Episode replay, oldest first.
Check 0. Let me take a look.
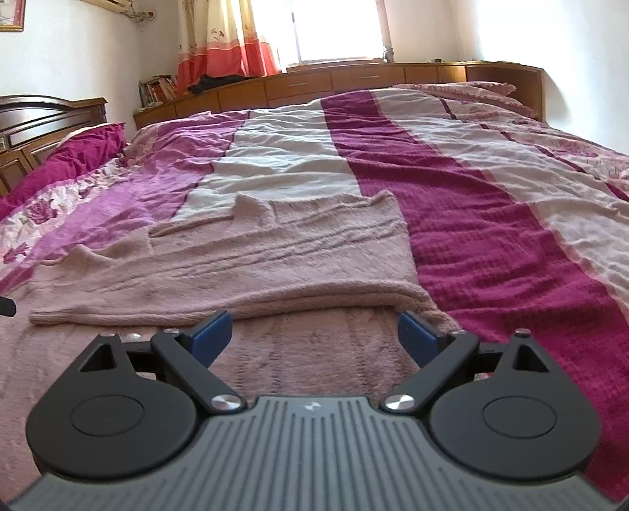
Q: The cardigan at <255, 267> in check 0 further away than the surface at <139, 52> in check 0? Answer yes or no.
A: no
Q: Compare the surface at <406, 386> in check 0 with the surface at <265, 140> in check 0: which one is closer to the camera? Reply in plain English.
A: The closer one is the surface at <406, 386> in check 0.
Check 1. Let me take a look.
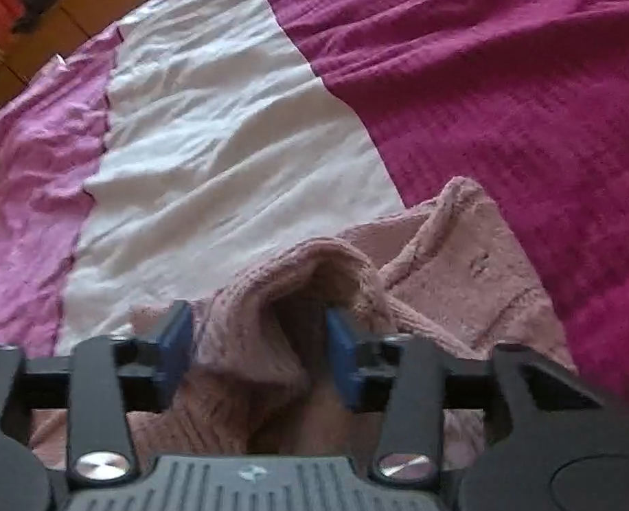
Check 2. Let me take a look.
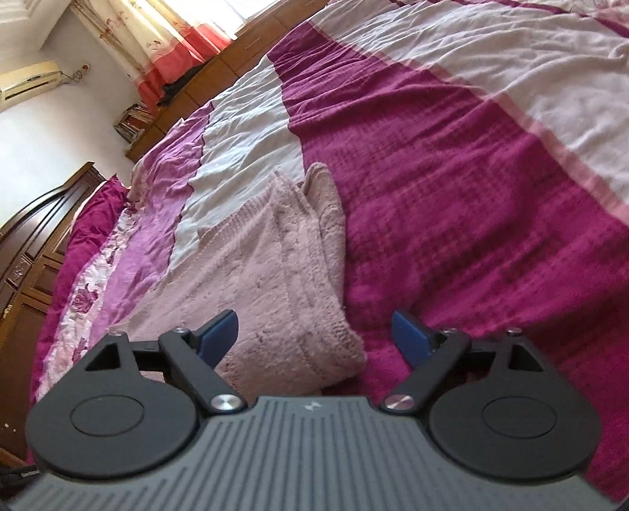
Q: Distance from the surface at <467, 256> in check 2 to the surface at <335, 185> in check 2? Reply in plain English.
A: Approximately 5.8 inches.
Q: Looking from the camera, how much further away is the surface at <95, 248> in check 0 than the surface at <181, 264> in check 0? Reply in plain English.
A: I'd say 4.6 inches.
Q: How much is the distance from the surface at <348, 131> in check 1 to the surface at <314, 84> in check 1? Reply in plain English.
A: Somewhere around 2.2 inches.
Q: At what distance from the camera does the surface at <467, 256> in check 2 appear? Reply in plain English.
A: Looks like 5.5 inches.
